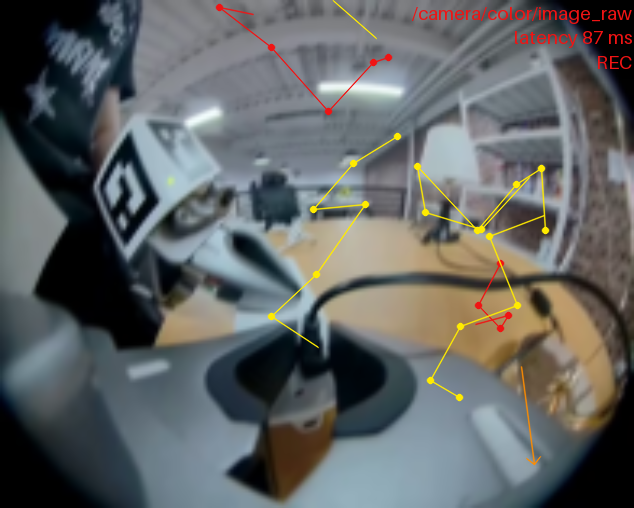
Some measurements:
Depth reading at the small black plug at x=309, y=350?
About 3.7 inches.

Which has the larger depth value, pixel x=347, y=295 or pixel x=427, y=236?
Pixel x=427, y=236.

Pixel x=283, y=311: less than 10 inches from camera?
Yep.

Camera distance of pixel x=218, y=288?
About 4.0 inches.

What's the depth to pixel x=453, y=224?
About 46.0 inches.

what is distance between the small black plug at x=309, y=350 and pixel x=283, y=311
About 2.2 inches.

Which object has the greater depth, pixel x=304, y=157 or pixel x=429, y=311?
Pixel x=304, y=157.

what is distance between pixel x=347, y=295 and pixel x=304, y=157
About 202.0 inches.

